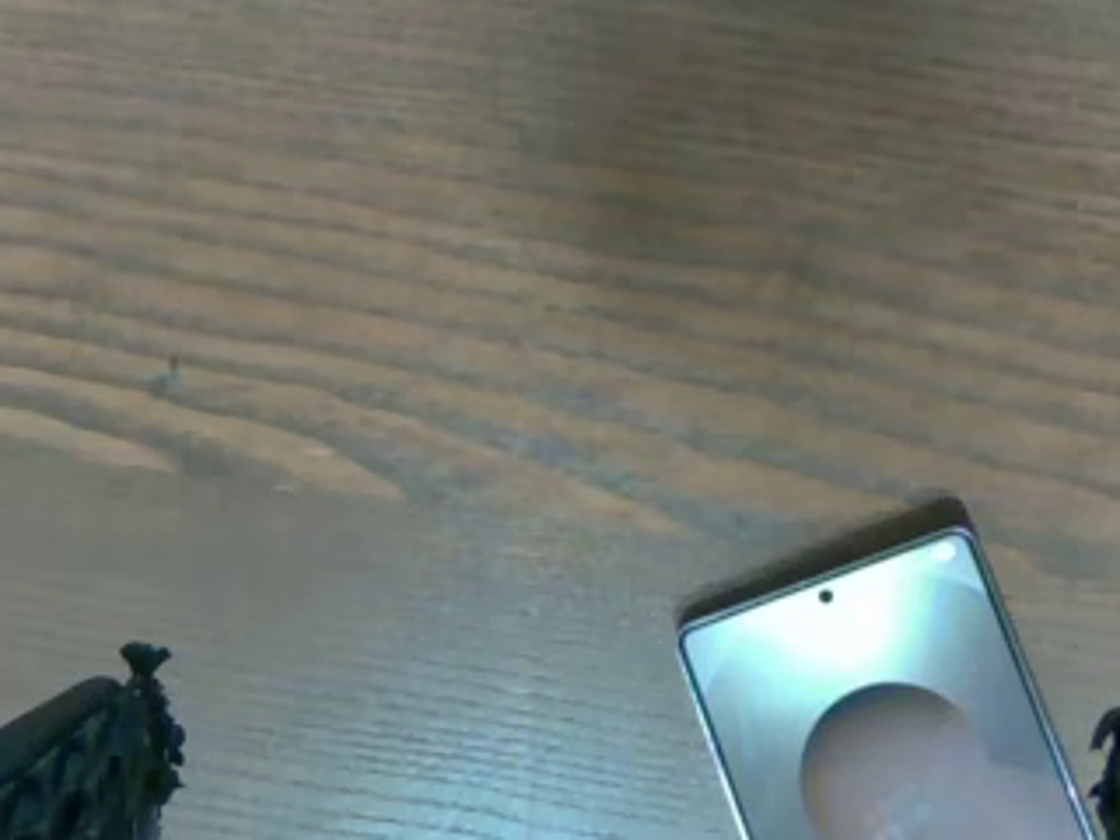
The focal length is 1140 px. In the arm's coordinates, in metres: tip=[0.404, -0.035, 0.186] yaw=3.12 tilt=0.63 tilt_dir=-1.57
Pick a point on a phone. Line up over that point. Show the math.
Phone: at (890, 757)
Going straight down, the gripper lands at: (642, 616)
Offset right in the image ≈ 0.060 m
Offset up in the image ≈ -0.032 m
Image right, in the arm's axes = (cos(yaw), sin(yaw)) = (cos(3.12), sin(3.12)) = (-1.000, 0.022)
Image up, in the arm's axes = (-sin(yaw), cos(yaw)) = (-0.022, -1.000)
Move = offset right × image right + offset up × image up = 0.060 × (-1.000, 0.022) + (-0.032) × (-0.022, -1.000) = (-0.059, 0.033) m
Goal = tip + move = (0.404, -0.035) + (-0.059, 0.033) = (0.345, -0.002) m
Length of the move = √((-0.059)² + 0.033²) = 0.068 m
Lined up to begin with (within 0.02 m)? 0.068 ≥ 0.02, so no
